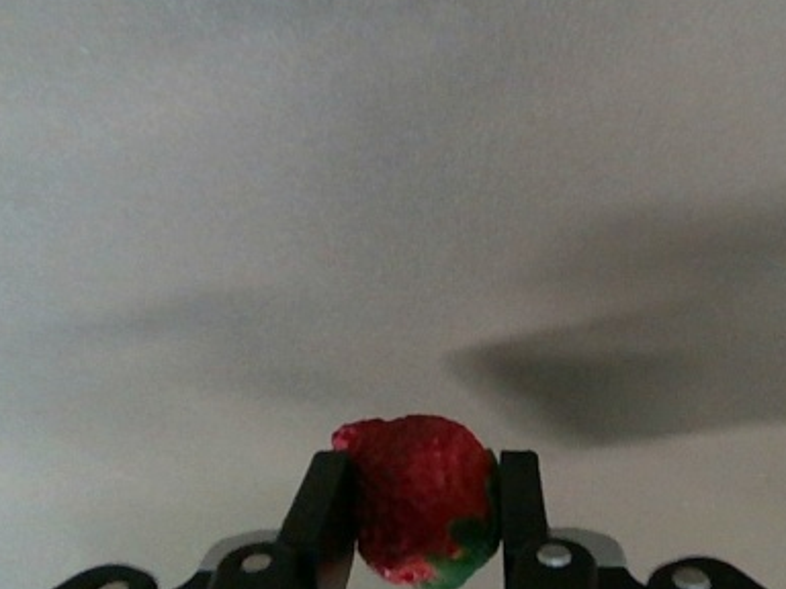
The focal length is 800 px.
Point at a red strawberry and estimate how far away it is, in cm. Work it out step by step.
Pixel: (428, 528)
Edges: (357, 517), (494, 483)
Apparent size = sqrt((494 - 357)^2 + (517 - 483)^2) = 141 px
Actual size ≈ 2.7 cm
Distance from the camera = focal length * actual size / apparent size = 800 * 2.7 / 141 = 15.3 cm
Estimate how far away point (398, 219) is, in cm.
17.3
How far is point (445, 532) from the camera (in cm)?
14.5
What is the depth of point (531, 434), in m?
0.192
